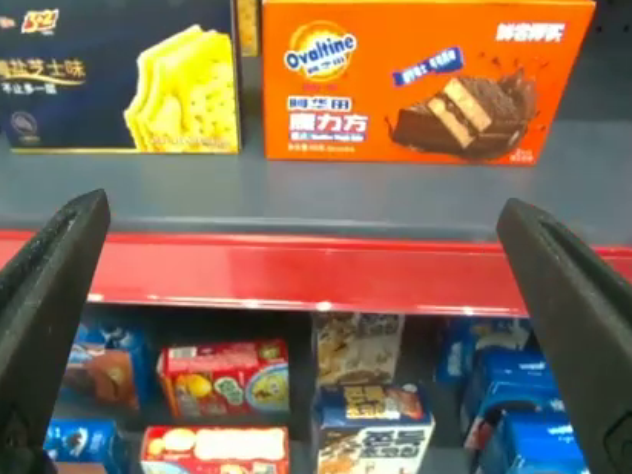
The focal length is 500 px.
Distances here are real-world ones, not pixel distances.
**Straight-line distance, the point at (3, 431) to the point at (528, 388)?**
Around 0.566 m.

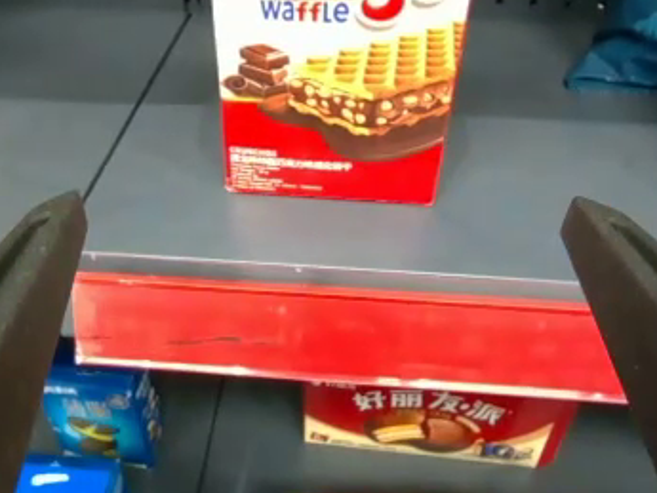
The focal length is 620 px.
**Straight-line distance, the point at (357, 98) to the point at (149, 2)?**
Around 0.293 m.

